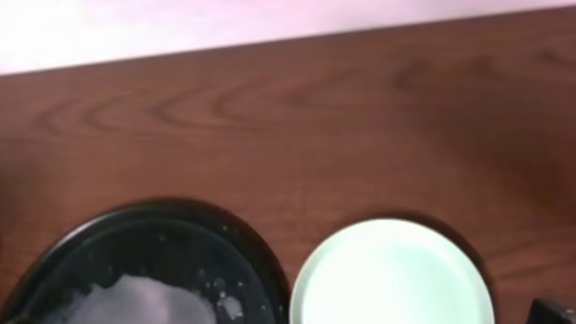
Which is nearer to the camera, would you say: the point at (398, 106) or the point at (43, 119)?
the point at (398, 106)

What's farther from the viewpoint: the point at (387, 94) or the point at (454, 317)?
the point at (387, 94)

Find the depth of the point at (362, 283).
0.489 m

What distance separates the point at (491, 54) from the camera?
0.595 m

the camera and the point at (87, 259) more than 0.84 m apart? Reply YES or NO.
NO

